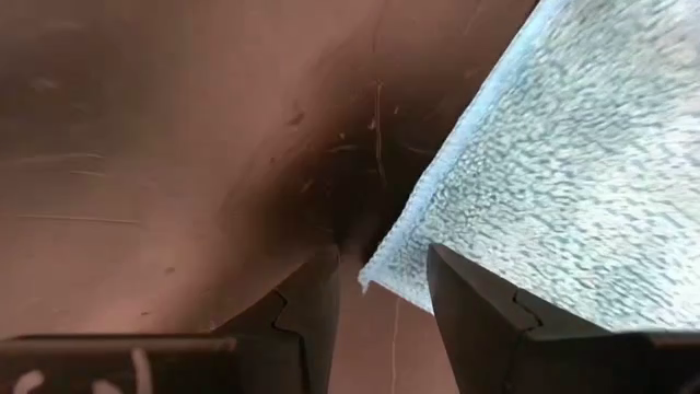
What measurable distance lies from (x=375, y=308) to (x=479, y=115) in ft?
0.233

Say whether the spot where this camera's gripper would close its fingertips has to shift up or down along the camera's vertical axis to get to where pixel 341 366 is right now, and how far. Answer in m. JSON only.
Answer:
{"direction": "down", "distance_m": 0.041}

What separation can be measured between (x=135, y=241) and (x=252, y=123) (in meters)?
0.056

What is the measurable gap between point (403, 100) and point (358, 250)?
0.049m

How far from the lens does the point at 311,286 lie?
0.248 ft

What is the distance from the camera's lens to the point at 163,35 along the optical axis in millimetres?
98

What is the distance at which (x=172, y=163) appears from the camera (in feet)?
0.353

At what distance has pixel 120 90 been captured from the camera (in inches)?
4.00

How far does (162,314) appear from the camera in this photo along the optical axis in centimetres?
12.2

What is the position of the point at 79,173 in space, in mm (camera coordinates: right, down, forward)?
(-84, -8, 108)

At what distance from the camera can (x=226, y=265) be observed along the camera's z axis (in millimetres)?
117

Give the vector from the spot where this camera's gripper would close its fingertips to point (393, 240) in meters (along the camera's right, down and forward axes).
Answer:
(0.003, -0.006, 0.005)

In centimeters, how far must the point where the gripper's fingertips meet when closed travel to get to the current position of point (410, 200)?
2.1

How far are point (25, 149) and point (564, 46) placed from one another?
162mm

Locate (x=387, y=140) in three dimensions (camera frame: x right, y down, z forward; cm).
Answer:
(1.0, -1.8, 10.7)

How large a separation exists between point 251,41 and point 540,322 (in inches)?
3.84

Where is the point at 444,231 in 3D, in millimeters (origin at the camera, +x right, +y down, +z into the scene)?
(30, 10, 114)

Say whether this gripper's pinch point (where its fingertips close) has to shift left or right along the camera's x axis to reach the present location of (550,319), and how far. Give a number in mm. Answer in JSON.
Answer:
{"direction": "right", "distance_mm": 25}

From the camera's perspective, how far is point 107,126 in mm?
104

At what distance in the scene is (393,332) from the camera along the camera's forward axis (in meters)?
0.125

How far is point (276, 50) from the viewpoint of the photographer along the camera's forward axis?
3.92 inches

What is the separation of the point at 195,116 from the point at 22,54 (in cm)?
4.9
